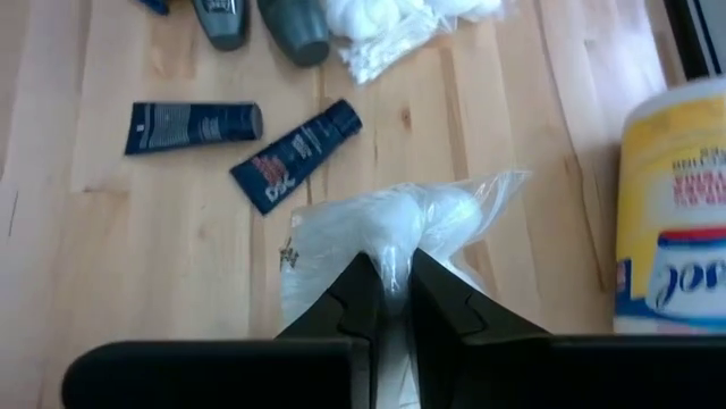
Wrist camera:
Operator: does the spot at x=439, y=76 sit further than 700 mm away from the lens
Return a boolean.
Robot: false
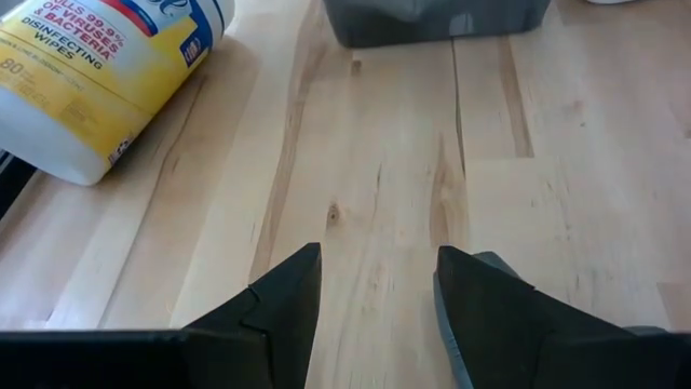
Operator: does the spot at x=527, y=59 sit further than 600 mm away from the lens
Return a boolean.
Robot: false
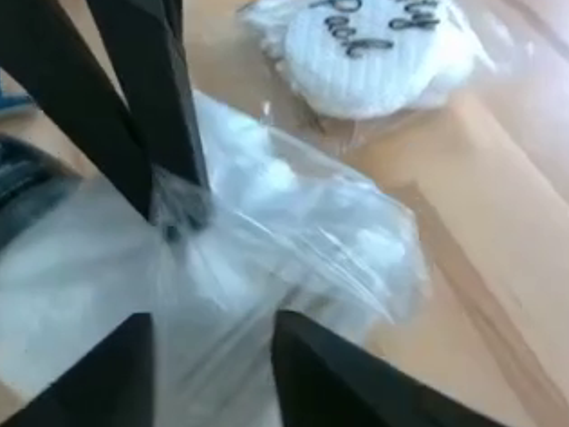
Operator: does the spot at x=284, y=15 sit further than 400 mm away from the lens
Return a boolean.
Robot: false
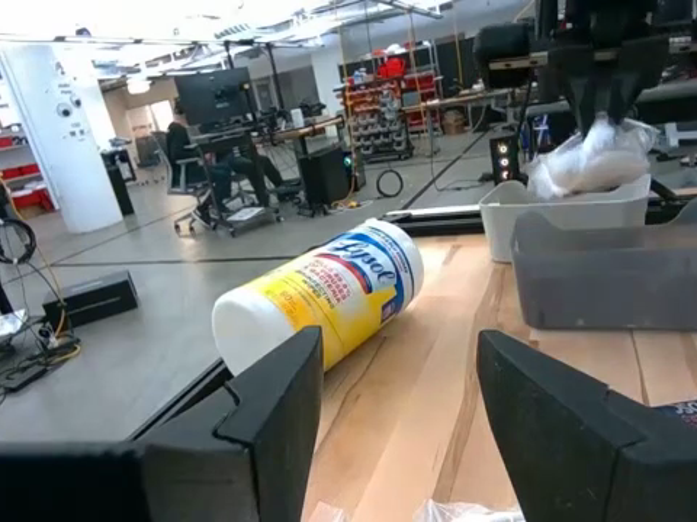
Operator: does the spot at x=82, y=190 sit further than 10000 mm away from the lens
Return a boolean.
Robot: false
